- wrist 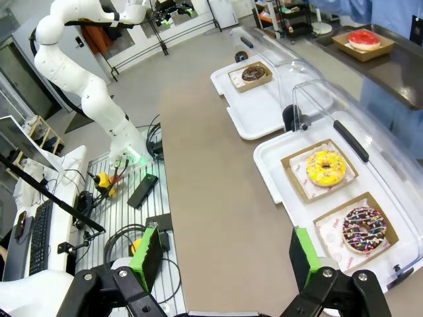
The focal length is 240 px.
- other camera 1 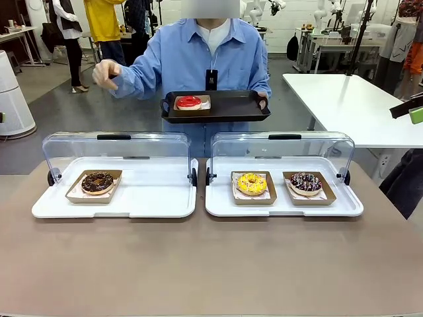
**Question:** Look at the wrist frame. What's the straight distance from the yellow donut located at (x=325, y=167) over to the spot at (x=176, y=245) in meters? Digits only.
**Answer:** 0.40

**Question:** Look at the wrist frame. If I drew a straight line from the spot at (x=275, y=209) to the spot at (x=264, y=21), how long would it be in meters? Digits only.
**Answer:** 3.35

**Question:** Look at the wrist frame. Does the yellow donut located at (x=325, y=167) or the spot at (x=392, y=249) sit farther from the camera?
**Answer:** yellow donut located at (x=325, y=167)

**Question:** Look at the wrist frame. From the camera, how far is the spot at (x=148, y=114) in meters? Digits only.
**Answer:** 2.57

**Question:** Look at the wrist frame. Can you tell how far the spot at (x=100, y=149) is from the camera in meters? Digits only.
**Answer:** 2.58

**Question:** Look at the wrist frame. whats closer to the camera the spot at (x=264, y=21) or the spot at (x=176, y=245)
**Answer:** spot at (x=176, y=245)

